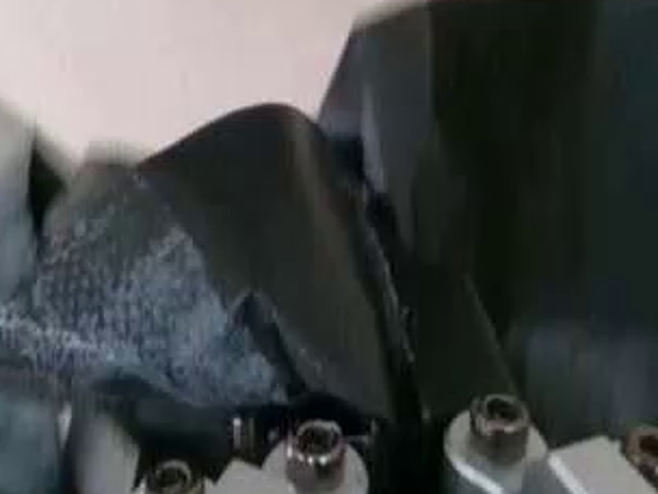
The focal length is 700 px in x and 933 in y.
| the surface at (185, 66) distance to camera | 679 mm |
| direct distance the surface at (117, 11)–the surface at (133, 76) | 65 mm |
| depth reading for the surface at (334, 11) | 621 mm |
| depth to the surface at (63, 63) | 687 mm |
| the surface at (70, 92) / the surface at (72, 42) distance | 57 mm |
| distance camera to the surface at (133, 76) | 692 mm |
